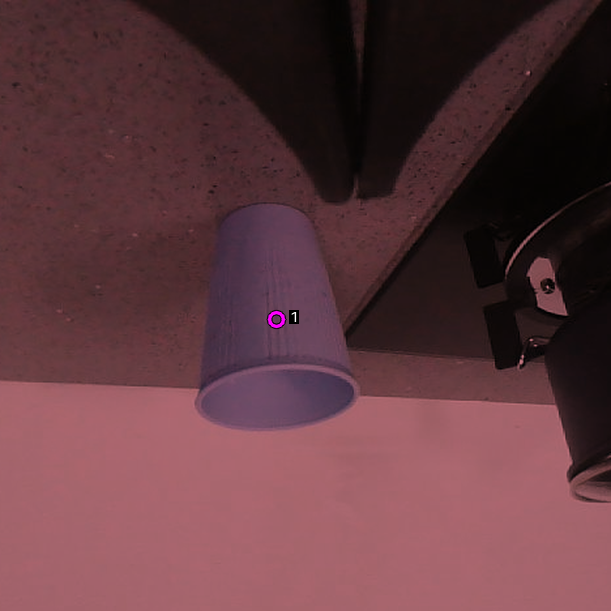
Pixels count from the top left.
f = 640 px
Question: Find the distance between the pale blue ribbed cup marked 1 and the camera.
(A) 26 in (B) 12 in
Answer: (B)

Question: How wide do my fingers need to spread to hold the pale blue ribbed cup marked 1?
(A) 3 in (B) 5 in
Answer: (A)

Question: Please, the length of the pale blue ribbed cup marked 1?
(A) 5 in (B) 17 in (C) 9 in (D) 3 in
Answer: (A)

